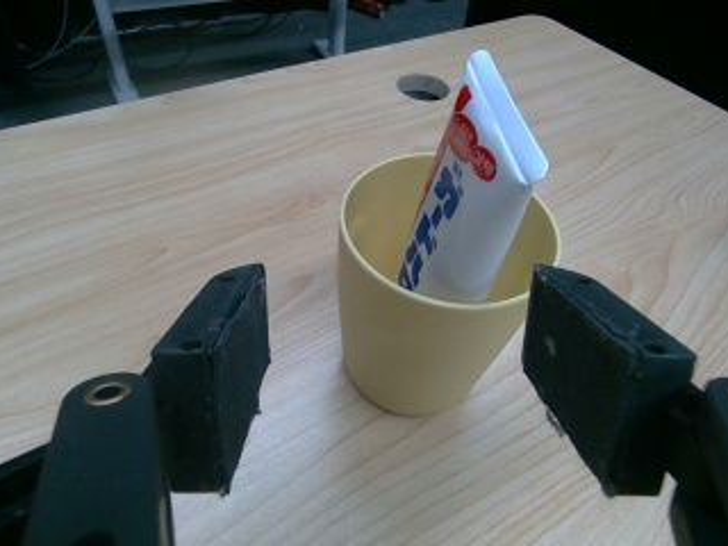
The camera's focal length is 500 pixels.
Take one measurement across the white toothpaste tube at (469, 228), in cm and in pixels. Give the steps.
Real size ≈ 6.8 cm
Edges: (446, 299), (512, 101)
Size in the image = √((512 − 446)² + (299 − 101)²) = 209 px
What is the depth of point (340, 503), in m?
0.216
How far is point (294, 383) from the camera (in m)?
0.252
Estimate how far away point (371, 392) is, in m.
0.239
